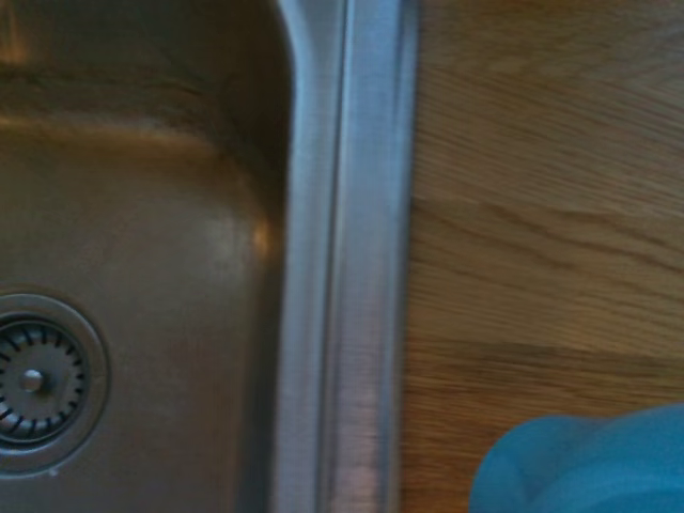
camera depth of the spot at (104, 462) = 0.41 meters
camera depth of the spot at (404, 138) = 0.23 meters
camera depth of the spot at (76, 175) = 0.43 meters
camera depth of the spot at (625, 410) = 0.23 meters
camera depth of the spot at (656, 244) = 0.24 meters
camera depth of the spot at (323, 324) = 0.22 meters
